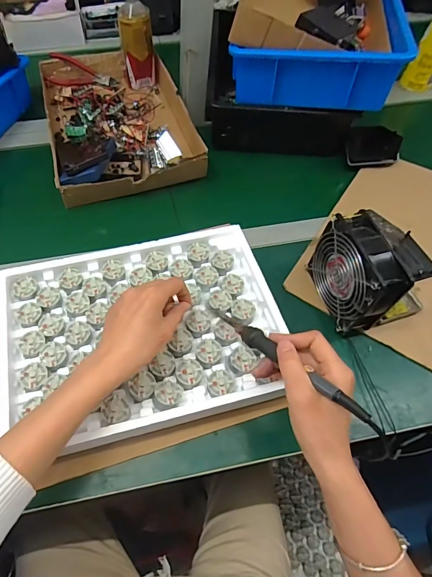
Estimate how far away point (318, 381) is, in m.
0.366
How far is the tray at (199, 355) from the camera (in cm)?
47.2
